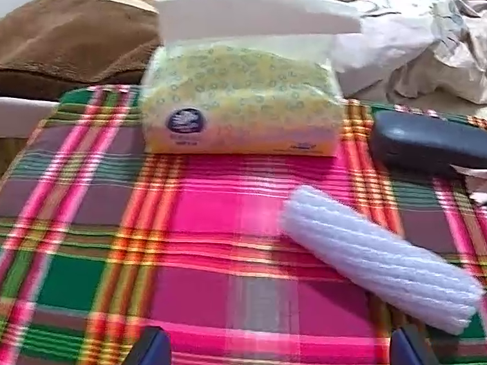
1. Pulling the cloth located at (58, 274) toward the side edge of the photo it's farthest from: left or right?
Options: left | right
right
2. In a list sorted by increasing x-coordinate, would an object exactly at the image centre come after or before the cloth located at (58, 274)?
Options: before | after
after
